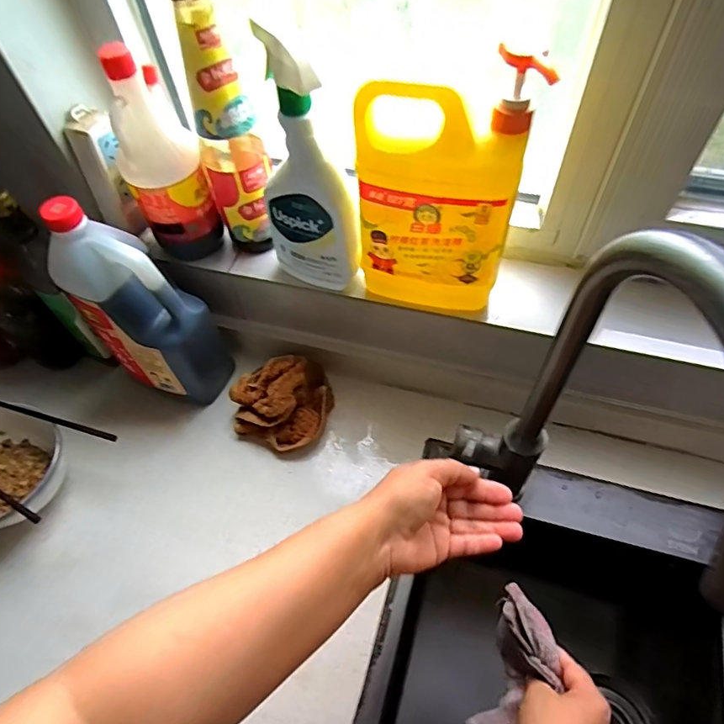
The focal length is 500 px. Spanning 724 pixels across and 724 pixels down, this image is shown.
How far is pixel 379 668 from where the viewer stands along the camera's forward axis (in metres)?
0.489

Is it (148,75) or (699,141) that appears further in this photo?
(148,75)

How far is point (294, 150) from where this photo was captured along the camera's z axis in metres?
0.477

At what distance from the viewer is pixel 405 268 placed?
20.77 inches

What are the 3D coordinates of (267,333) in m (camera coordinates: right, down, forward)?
(-0.132, -0.038, 0.703)

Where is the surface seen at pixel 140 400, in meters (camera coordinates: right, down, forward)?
(-0.308, 0.055, 0.691)

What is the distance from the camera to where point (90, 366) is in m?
0.739

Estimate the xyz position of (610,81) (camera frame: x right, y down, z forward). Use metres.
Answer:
(0.209, -0.234, 0.438)

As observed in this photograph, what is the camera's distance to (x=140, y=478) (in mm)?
635

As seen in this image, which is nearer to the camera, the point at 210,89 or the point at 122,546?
the point at 210,89

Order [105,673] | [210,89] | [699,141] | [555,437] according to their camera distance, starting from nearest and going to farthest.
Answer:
[105,673]
[699,141]
[210,89]
[555,437]

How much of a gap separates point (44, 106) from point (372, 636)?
64.0cm

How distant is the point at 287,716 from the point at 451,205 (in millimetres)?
506

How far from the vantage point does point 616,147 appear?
0.474 m

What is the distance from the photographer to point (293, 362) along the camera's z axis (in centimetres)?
62.8

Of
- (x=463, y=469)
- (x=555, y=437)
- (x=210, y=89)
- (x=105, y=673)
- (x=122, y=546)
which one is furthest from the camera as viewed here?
(x=555, y=437)

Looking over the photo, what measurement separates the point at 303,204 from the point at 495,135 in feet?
0.645

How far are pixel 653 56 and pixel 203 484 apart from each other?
62.2cm

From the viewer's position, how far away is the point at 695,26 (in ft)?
1.273

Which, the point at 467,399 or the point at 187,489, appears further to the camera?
the point at 467,399

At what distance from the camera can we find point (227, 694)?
0.276 meters

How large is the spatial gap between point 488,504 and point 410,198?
27.8cm

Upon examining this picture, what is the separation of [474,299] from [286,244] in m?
0.224
